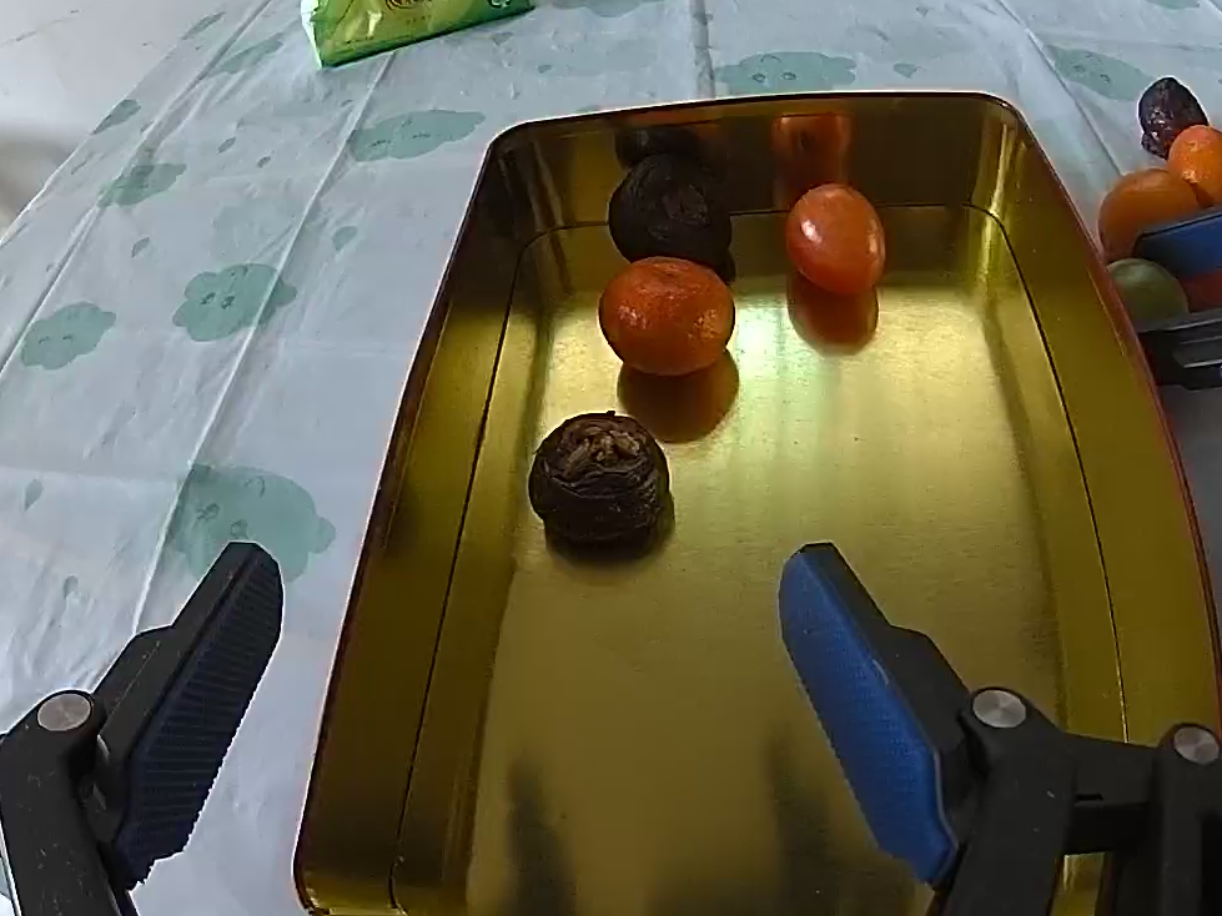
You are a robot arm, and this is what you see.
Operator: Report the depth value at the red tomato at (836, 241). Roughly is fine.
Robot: 21 centimetres
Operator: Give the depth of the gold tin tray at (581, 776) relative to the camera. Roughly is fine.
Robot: 16 centimetres
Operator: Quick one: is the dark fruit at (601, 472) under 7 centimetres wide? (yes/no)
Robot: Yes
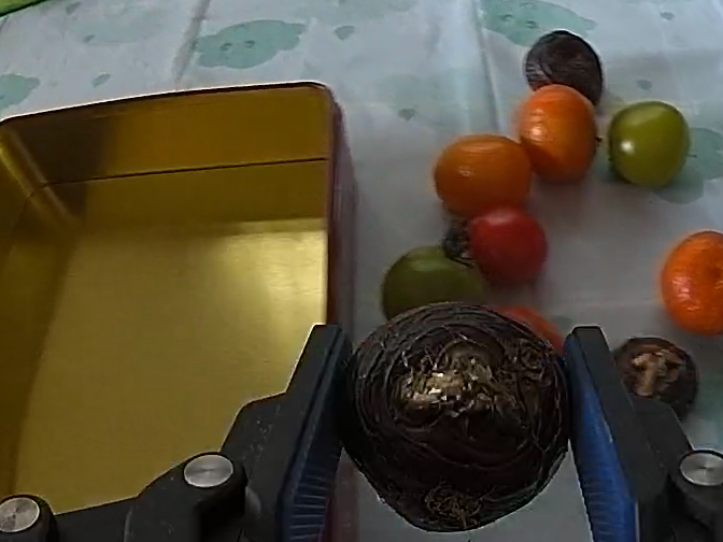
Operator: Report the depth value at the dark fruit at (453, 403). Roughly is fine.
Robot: 10 centimetres
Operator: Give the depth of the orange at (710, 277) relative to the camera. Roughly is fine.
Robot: 22 centimetres
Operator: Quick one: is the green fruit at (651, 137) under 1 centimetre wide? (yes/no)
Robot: No
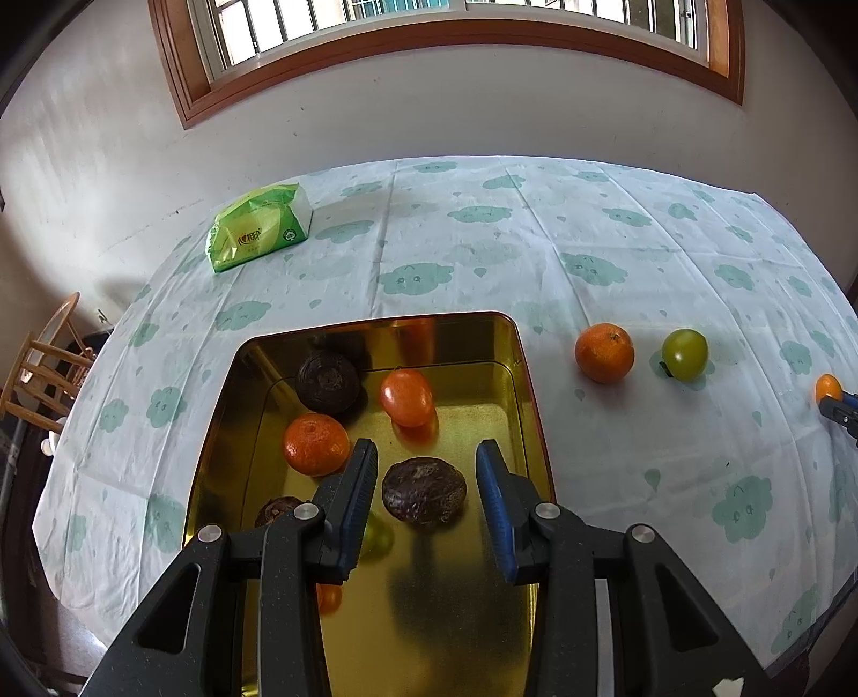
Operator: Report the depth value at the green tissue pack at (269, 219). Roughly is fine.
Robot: 33 centimetres
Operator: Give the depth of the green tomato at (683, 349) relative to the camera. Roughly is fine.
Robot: 17 centimetres
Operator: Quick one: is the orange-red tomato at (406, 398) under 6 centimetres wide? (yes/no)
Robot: Yes
